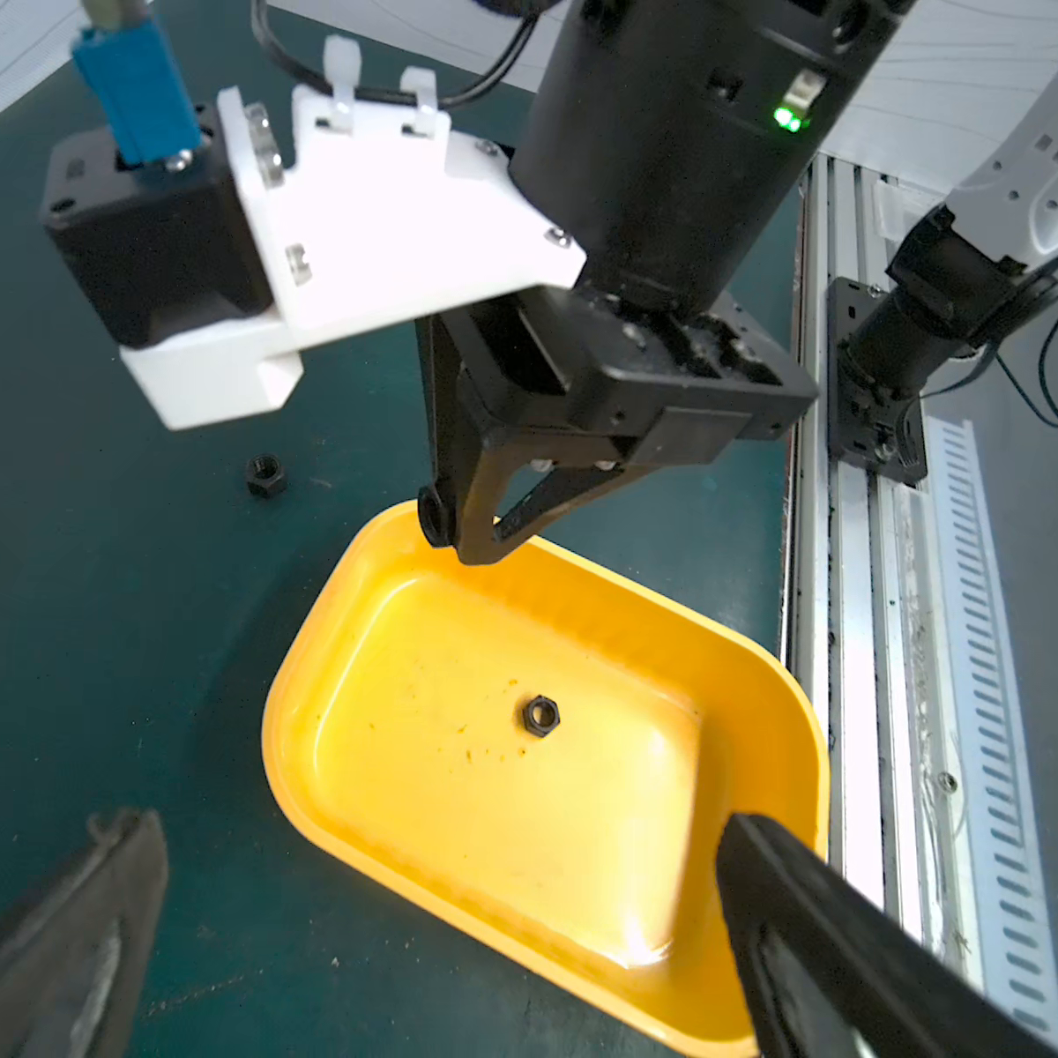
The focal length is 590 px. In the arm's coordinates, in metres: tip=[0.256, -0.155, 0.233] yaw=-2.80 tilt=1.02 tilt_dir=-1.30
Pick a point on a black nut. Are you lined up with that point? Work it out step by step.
Black nut: at (265, 475)
Spot straight below the gripper: (396, 874)
Error right in the image: about -0.088 m
Error up in the image: about 0.206 m
Image right, in the arm's axes = (cos(yaw), sin(yaw)) = (cos(-2.80), sin(-2.80)) = (-0.942, -0.335)
Image up, in the arm's axes = (-sin(yaw), cos(yaw)) = (0.335, -0.942)
Move = error right * image right + error up * image up = -0.088 * (-0.942, -0.335) + 0.206 * (0.335, -0.942) = (0.152, -0.165) m
Goal = tip + move = (0.256, -0.155) + (0.152, -0.165) = (0.408, -0.320) m
Distance to move = sqrt(0.152^2 + (-0.165)^2) = 0.224 m
Lined up (within 0.02 m)? 0.224 >= 0.02, so no
